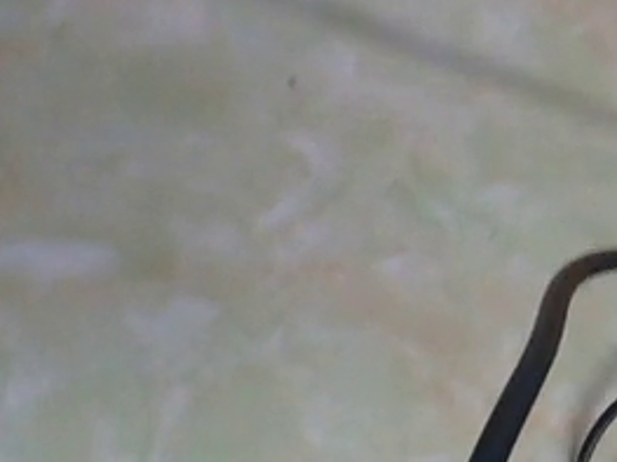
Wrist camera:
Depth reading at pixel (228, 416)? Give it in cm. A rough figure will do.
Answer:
20 cm
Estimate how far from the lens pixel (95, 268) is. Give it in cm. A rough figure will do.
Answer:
20 cm
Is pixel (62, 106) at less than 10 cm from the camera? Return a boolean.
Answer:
False
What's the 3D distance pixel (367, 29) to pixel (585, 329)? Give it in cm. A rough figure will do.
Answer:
9 cm
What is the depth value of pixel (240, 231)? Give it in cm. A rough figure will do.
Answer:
21 cm
